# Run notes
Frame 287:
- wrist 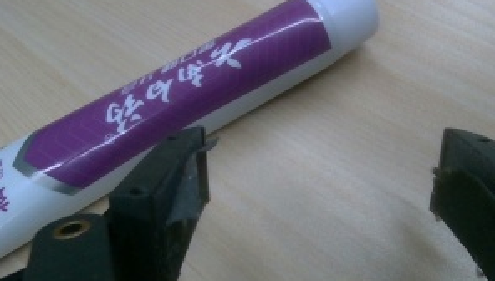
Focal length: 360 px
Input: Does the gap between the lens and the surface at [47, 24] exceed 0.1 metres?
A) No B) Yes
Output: B) Yes
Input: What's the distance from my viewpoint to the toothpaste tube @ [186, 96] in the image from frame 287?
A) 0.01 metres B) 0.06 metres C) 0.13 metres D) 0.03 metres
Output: C) 0.13 metres
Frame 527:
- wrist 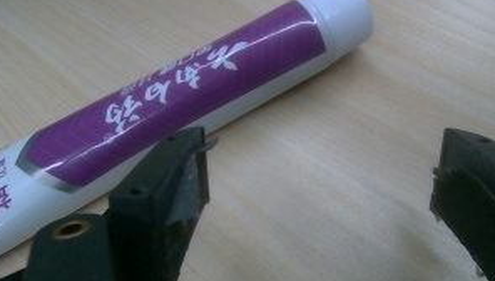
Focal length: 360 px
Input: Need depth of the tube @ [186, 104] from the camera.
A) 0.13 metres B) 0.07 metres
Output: A) 0.13 metres
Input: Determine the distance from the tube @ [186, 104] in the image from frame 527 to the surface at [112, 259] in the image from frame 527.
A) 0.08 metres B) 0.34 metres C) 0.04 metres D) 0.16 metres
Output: A) 0.08 metres
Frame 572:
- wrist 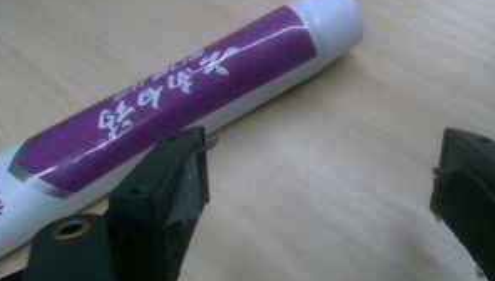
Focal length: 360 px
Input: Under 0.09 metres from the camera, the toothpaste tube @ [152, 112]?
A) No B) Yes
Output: A) No
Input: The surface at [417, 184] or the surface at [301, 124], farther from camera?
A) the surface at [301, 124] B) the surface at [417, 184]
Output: A) the surface at [301, 124]
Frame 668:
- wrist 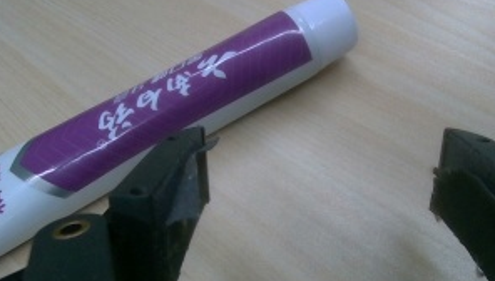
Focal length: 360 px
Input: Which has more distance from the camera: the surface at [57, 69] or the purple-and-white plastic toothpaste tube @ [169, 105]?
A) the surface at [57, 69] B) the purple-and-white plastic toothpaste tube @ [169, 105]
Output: A) the surface at [57, 69]
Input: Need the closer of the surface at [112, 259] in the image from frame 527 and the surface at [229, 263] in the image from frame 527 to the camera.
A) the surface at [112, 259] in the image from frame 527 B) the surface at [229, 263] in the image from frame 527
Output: A) the surface at [112, 259] in the image from frame 527
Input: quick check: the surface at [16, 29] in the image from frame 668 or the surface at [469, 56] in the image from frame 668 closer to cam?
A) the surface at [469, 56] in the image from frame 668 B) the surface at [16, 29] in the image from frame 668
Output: A) the surface at [469, 56] in the image from frame 668
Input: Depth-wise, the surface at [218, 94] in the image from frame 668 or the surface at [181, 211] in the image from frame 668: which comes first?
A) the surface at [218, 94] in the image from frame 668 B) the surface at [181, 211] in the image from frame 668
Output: B) the surface at [181, 211] in the image from frame 668
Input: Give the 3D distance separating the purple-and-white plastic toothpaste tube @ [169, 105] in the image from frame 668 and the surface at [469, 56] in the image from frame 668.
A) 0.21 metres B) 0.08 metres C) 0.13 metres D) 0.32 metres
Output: C) 0.13 metres
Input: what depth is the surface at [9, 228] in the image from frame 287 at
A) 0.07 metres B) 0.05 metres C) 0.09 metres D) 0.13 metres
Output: D) 0.13 metres
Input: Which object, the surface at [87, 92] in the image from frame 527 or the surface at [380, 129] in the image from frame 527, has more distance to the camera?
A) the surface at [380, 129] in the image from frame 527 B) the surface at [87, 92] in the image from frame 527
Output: B) the surface at [87, 92] in the image from frame 527
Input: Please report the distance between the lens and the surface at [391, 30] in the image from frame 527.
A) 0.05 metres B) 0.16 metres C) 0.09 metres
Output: B) 0.16 metres
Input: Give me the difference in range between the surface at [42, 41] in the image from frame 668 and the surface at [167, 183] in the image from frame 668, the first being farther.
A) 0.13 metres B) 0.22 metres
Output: A) 0.13 metres
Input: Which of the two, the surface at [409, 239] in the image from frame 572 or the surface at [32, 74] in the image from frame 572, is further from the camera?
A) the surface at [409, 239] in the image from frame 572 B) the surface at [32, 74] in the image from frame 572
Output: B) the surface at [32, 74] in the image from frame 572
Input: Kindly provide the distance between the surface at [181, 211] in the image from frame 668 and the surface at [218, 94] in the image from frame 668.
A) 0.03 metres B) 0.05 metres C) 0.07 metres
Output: C) 0.07 metres
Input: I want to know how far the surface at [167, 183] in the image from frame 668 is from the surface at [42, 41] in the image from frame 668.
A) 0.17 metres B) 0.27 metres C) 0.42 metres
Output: A) 0.17 metres
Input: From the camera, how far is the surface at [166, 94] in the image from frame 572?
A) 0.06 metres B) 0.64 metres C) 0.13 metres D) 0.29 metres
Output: C) 0.13 metres
